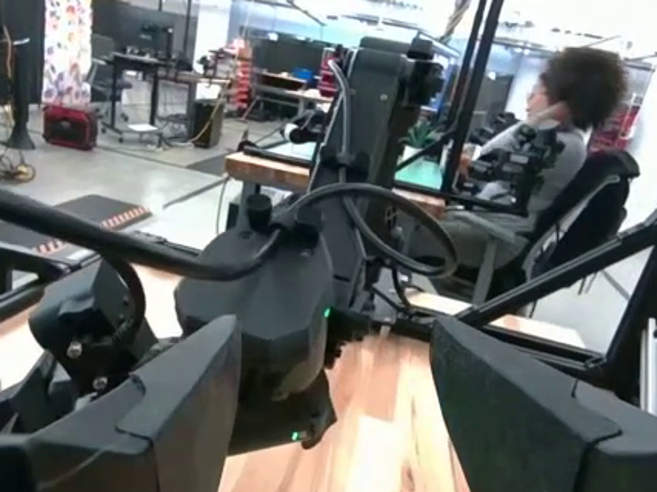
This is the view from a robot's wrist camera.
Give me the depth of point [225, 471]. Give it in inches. 16.2 in
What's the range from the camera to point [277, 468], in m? 0.428 m
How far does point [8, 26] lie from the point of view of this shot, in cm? 363.1 cm
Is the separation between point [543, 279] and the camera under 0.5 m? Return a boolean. False
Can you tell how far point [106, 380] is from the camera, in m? 0.228 m
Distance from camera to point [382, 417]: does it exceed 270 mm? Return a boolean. True
